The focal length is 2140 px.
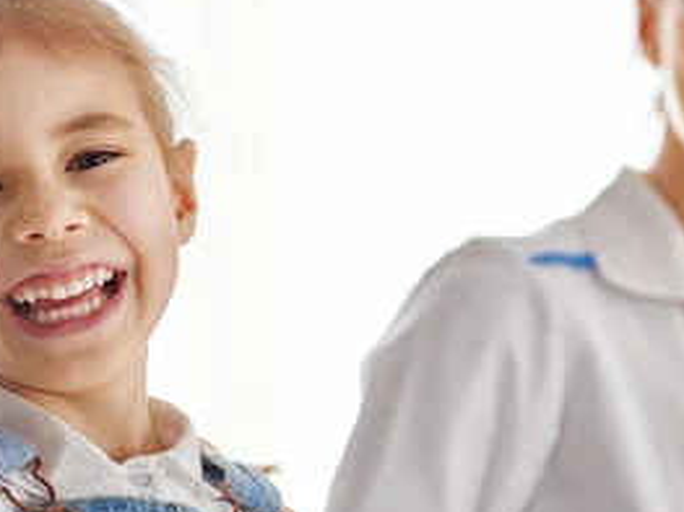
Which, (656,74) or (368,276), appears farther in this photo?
(368,276)

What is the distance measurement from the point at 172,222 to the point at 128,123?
0.06 meters

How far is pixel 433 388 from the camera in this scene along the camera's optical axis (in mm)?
1512

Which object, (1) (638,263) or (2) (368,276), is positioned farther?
(2) (368,276)

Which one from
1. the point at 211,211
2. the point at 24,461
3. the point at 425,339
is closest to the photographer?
the point at 24,461

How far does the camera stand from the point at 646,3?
1746mm

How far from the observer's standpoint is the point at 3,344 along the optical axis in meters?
1.03

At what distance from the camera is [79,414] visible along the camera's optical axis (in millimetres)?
1066

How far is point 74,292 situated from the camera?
1024 mm

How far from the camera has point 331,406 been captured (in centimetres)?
287

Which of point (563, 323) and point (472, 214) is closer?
point (563, 323)

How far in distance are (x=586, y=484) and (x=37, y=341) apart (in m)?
0.61

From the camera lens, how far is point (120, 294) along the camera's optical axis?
1038 mm

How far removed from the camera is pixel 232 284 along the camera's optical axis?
9.25 ft

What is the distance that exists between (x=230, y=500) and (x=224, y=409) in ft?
5.59

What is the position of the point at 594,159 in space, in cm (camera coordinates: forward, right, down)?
(308, 36, -14)

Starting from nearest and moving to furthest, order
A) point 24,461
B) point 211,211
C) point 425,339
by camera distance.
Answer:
point 24,461 < point 425,339 < point 211,211

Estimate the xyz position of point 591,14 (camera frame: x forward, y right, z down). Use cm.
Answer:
(313, 37, -36)

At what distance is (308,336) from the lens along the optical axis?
9.41 ft

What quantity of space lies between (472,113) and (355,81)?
0.18m

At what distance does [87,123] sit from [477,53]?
2015mm

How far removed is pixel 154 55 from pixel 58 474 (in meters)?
0.24

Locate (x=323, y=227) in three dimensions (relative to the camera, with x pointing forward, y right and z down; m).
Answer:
(2.89, -0.02, -0.04)
